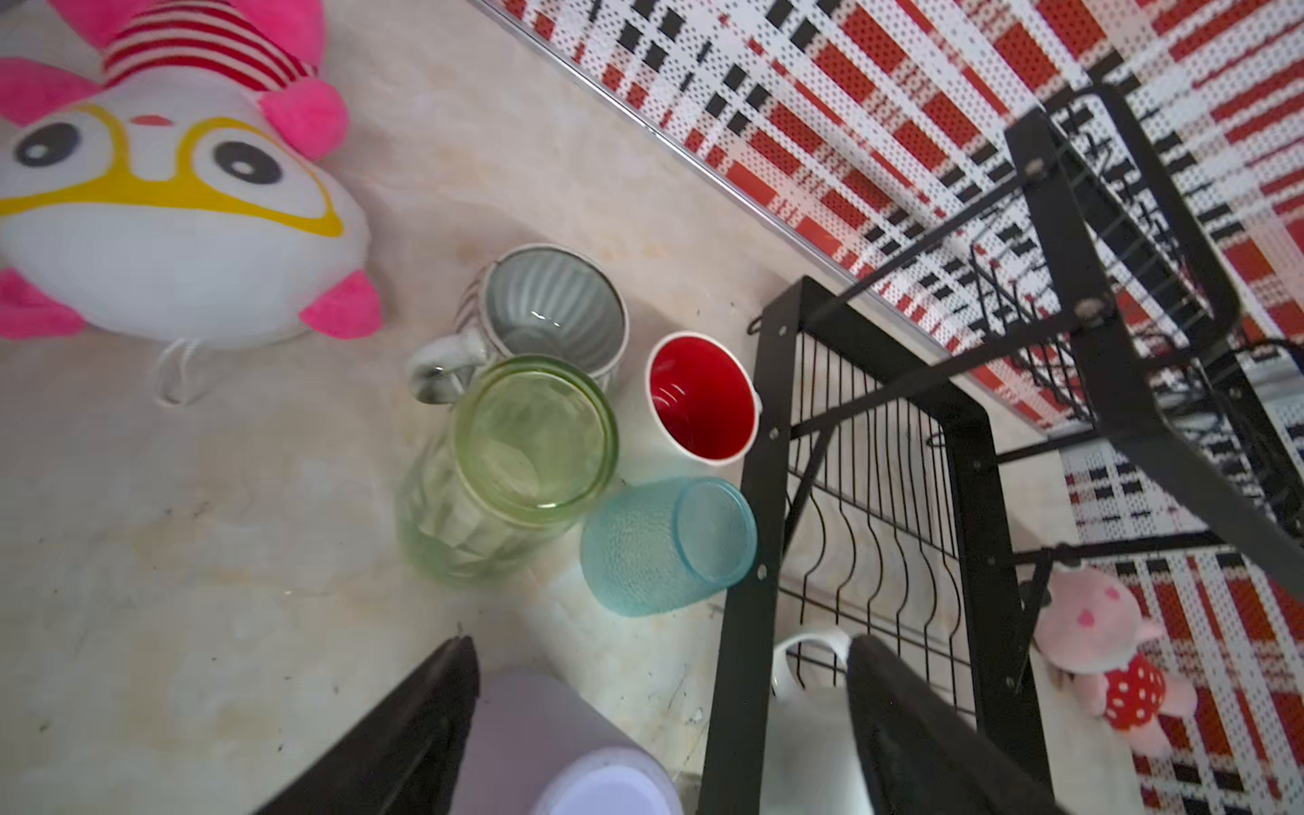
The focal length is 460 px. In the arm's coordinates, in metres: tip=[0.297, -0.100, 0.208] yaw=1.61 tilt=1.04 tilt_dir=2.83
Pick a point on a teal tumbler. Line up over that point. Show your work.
Teal tumbler: pixel (667, 547)
Spot straight below the gripper: (475, 656)
Offset right in the image: about 0.067 m
Offset up in the image: about 0.044 m
Image right, in the arm's axes = (cos(yaw), sin(yaw)) = (cos(1.61), sin(1.61)) = (-0.039, 0.999)
Image up, in the arm's axes = (-sin(yaw), cos(yaw)) = (-0.999, -0.039)
Move = offset right * image right + offset up * image up = 0.067 * (-0.039, 0.999) + 0.044 * (-0.999, -0.039) = (-0.047, 0.065) m
New position = tip + move = (0.297, -0.100) + (-0.047, 0.065) = (0.250, -0.035) m
Length of the move = sqrt((-0.047)^2 + 0.065^2) = 0.080 m
Lined up to begin with (within 0.02 m)? 0.080 >= 0.02, so no
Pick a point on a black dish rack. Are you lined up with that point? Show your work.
Black dish rack: pixel (1097, 298)
Spot straight below the gripper: (475, 656)
Offset right in the image: about 0.182 m
Offset up in the image: about 0.125 m
Image right, in the arm's axes = (cos(yaw), sin(yaw)) = (cos(1.61), sin(1.61)) = (-0.039, 0.999)
Image up, in the arm's axes = (-sin(yaw), cos(yaw)) = (-0.999, -0.039)
Move = offset right * image right + offset up * image up = 0.182 * (-0.039, 0.999) + 0.125 * (-0.999, -0.039) = (-0.132, 0.177) m
New position = tip + move = (0.297, -0.100) + (-0.132, 0.177) = (0.165, 0.077) m
Length of the move = sqrt((-0.132)^2 + 0.177^2) = 0.221 m
Lined up (within 0.02 m)? 0.221 >= 0.02, so no
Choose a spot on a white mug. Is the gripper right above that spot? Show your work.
White mug: pixel (812, 779)
Spot straight below the gripper: (475, 656)
Offset right in the image: about 0.149 m
Offset up in the image: about -0.051 m
Image right, in the arm's axes = (cos(yaw), sin(yaw)) = (cos(1.61), sin(1.61)) = (-0.039, 0.999)
Image up, in the arm's axes = (-sin(yaw), cos(yaw)) = (-0.999, -0.039)
Move = offset right * image right + offset up * image up = 0.149 * (-0.039, 0.999) + (-0.051) * (-0.999, -0.039) = (0.045, 0.151) m
New position = tip + move = (0.297, -0.100) + (0.045, 0.151) = (0.342, 0.051) m
Length of the move = sqrt(0.045^2 + 0.151^2) = 0.158 m
Lined up (within 0.02 m)? 0.158 >= 0.02, so no
